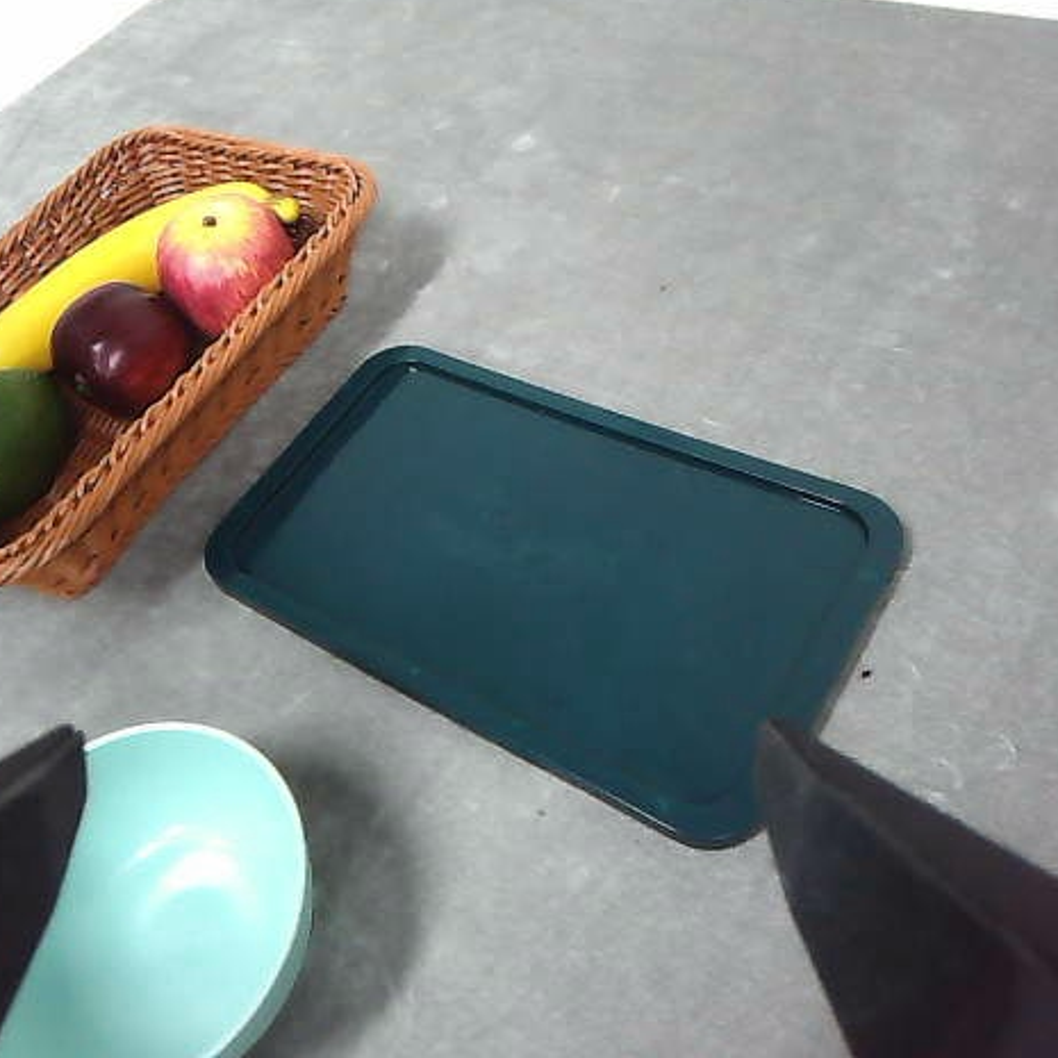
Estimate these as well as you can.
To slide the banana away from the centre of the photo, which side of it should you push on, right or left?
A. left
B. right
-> B
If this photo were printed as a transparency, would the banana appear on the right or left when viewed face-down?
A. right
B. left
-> A
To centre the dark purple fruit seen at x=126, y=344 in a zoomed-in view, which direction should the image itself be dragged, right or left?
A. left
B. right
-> B
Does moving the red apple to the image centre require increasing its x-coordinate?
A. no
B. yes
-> B
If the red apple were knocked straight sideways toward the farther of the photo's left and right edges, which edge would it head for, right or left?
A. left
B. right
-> B
